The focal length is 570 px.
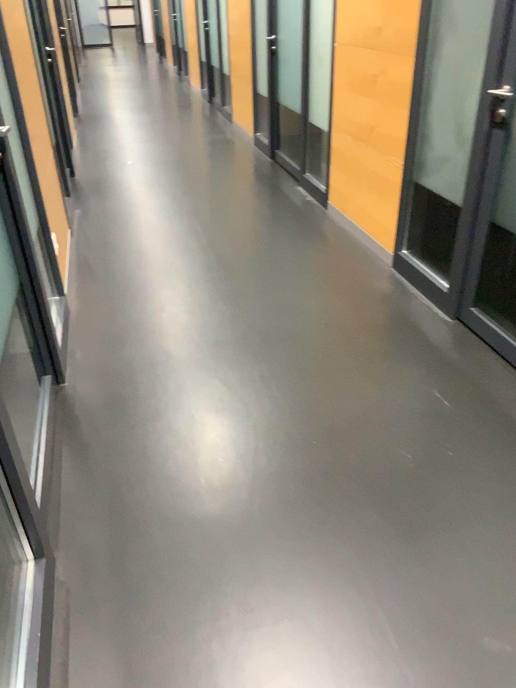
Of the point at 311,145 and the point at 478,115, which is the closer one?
the point at 478,115

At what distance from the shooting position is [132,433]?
210cm

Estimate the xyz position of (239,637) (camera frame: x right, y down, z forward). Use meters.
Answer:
(-0.04, 0.75, 1.43)

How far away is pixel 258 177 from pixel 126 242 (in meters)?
1.63

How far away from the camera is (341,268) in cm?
328

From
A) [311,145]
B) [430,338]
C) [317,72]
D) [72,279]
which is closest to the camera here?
[430,338]

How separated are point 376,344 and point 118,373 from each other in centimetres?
114

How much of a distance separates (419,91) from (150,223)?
200cm

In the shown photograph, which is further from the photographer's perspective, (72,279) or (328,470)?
(72,279)

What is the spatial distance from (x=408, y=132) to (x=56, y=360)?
6.83ft

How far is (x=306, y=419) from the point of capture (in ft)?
7.02

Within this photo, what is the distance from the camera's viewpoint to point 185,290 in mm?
3104

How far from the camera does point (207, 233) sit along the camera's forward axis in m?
3.81

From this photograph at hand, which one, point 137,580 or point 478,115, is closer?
point 137,580

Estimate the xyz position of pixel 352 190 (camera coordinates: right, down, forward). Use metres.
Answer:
(0.62, -0.95, 3.73)

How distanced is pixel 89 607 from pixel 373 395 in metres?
1.27

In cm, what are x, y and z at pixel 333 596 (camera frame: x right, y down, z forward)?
(20, 69, 151)

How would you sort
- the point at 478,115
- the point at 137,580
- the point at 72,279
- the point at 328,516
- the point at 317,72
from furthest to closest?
the point at 317,72, the point at 72,279, the point at 478,115, the point at 328,516, the point at 137,580

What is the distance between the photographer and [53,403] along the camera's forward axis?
2283 millimetres

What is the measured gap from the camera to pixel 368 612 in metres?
1.47

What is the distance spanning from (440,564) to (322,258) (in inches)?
84.4

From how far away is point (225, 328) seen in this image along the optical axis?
2748mm

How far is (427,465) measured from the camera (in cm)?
191
